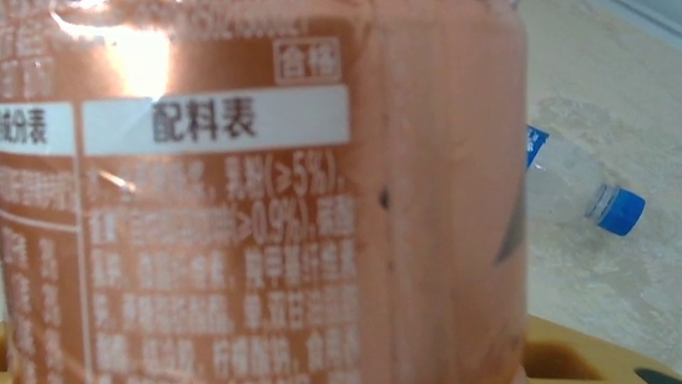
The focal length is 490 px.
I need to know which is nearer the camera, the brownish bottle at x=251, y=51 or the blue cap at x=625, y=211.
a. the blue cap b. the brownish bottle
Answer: b.
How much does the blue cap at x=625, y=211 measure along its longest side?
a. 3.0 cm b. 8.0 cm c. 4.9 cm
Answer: a.
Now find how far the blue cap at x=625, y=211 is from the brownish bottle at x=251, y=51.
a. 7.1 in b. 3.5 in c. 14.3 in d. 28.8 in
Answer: c.
